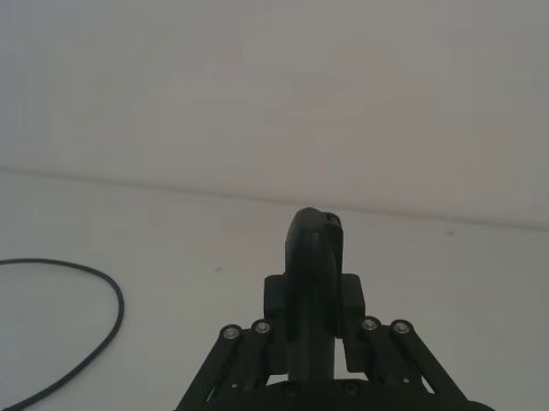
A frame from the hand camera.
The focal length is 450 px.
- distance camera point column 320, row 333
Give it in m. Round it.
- Around 0.15 metres.
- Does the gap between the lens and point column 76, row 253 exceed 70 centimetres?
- No.
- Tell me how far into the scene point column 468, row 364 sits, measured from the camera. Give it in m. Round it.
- Around 0.36 metres.
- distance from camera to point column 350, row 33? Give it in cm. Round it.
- Around 51 centimetres.
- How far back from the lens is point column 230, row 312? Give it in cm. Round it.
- Around 42 centimetres.
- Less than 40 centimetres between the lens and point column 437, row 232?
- No.
